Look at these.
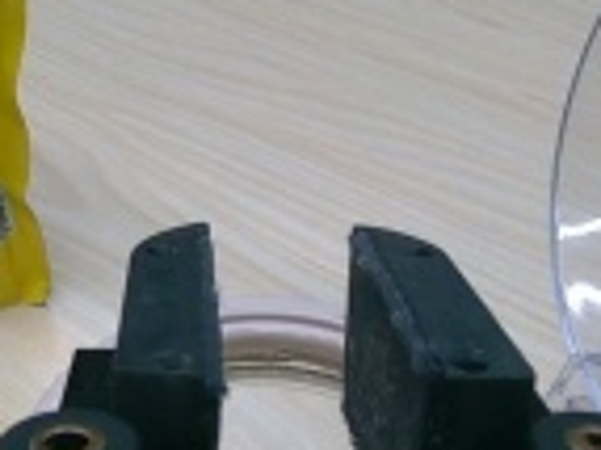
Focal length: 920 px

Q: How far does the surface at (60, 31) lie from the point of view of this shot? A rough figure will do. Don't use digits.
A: Forty-five centimetres
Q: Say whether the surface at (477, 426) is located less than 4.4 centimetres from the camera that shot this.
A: No
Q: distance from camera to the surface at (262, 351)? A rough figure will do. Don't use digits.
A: Sixteen centimetres
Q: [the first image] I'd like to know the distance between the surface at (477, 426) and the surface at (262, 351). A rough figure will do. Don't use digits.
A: Nine centimetres
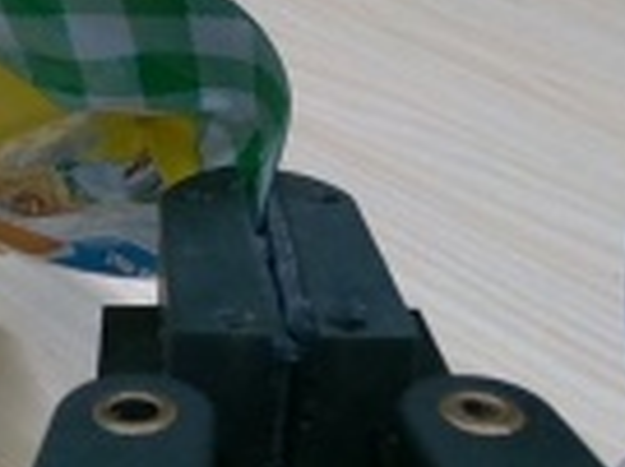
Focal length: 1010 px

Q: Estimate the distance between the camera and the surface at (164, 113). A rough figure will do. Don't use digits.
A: Eleven centimetres
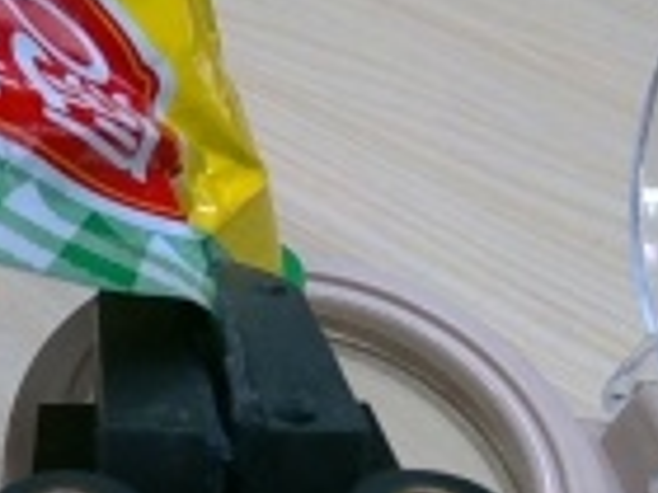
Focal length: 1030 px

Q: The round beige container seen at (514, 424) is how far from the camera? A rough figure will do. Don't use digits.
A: Fifteen centimetres
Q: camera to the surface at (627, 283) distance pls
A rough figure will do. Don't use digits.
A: Thirty-three centimetres
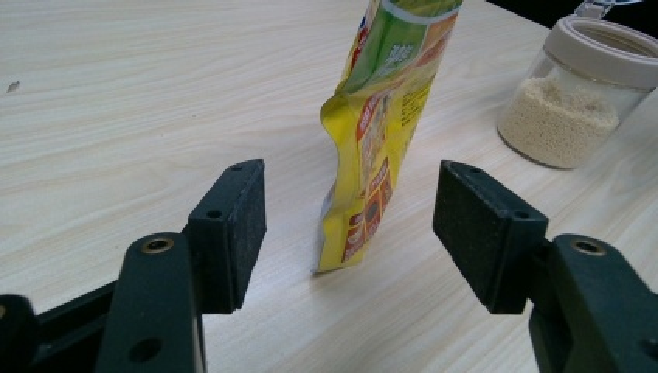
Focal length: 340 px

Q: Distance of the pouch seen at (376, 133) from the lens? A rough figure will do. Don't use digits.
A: Fourteen centimetres
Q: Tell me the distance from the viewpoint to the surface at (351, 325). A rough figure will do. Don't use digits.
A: Sixteen centimetres
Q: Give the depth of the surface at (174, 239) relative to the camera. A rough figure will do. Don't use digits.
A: Seven centimetres
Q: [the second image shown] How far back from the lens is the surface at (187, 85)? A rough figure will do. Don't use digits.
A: Eleven centimetres
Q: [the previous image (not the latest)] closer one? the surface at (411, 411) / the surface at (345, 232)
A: The surface at (411, 411)
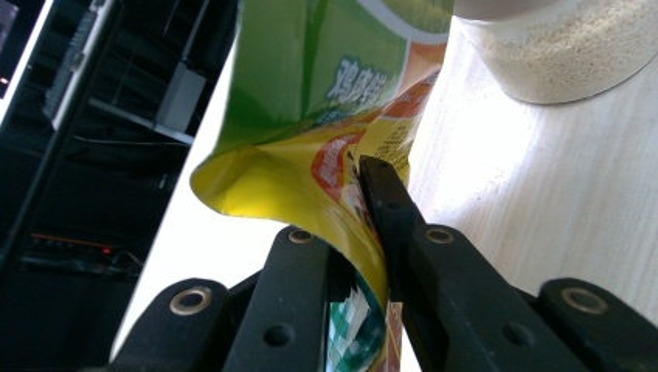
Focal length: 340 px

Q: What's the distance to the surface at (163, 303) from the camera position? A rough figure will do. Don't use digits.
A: Six centimetres
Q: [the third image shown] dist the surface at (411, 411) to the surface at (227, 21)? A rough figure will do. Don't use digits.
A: Twenty-seven centimetres
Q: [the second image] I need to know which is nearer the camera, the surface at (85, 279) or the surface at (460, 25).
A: The surface at (85, 279)
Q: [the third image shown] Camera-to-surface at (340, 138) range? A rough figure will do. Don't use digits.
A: Thirty-six centimetres
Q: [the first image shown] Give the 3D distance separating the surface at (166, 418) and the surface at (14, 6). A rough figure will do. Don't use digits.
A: Eighteen centimetres
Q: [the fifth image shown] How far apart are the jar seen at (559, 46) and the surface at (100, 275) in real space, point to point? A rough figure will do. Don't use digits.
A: One hundred ninety-three centimetres
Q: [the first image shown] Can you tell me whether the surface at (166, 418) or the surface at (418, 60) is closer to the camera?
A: The surface at (166, 418)
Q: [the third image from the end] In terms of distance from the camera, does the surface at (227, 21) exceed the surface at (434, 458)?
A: Yes
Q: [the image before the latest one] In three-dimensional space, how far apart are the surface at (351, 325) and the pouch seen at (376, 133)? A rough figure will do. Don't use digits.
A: Nine centimetres
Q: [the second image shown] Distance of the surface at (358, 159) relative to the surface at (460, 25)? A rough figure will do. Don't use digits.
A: Twelve centimetres
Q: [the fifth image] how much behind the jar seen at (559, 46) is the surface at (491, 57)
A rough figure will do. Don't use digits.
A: Three centimetres
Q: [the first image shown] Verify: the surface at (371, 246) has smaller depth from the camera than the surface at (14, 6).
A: Yes
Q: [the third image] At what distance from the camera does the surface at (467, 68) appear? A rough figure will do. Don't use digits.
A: Forty-one centimetres
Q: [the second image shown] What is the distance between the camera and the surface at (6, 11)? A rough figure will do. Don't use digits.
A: Eleven centimetres
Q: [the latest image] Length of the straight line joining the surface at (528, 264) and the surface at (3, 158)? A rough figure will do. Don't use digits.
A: One hundred ninety-four centimetres
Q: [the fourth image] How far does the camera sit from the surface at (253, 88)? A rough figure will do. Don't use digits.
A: Thirty centimetres
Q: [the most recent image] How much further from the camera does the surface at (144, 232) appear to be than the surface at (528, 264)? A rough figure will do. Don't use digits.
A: One hundred sixty-two centimetres
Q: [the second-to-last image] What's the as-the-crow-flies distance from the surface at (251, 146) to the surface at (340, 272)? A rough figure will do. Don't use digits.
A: Eleven centimetres
